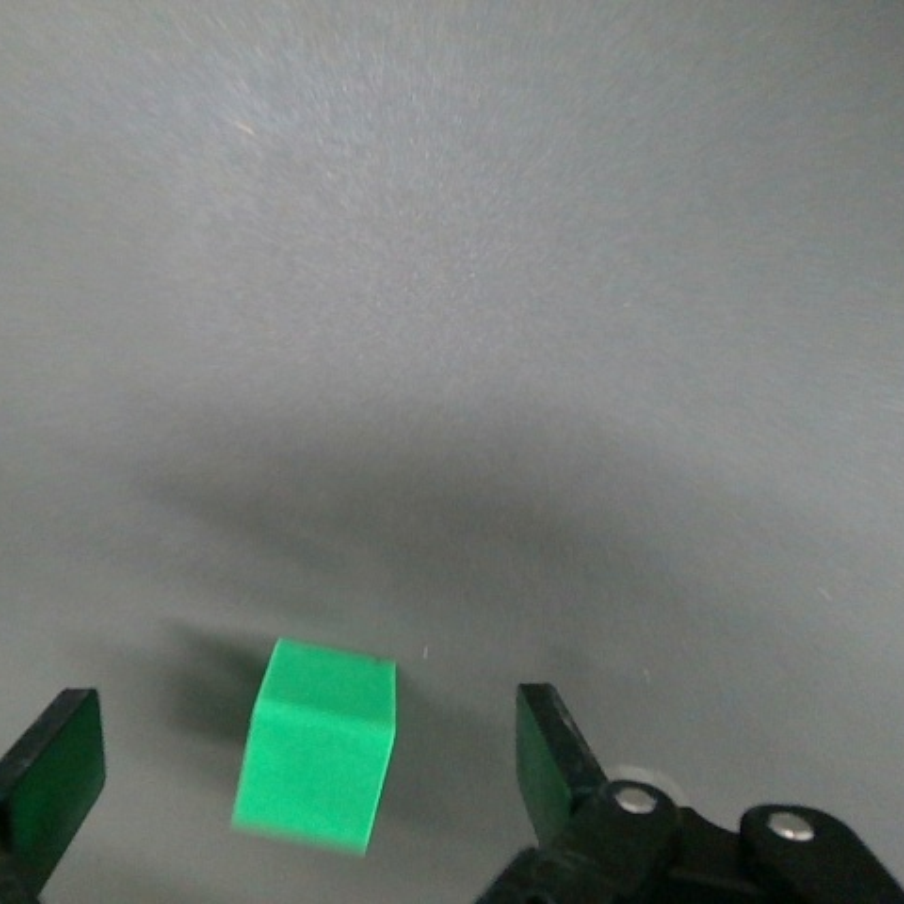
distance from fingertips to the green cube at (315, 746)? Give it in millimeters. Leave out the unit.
6
